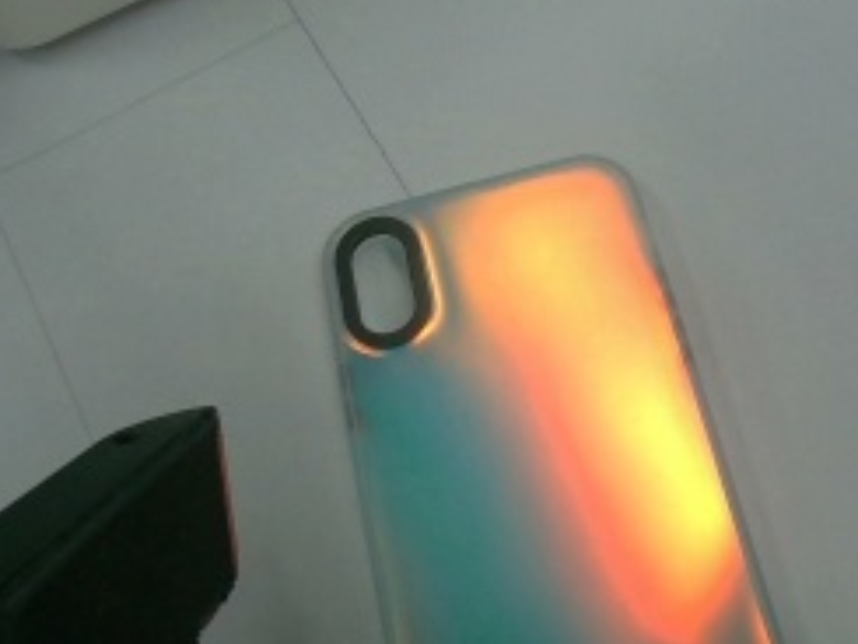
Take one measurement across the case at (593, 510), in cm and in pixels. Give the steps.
Actual size ~ 7.5 cm
Edge pixels: (379, 564), (722, 478)
Size in pixels = sqrt((722 - 379)**2 + (564 - 478)**2) = 354 px
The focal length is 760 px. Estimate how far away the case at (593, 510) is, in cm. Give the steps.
Distance from the camera = focal length * actual size / size in pixels = 760 * 7.5 / 354 = 16.1 cm
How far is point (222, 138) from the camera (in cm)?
19.4
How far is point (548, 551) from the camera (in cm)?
16.0
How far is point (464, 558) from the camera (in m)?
0.160
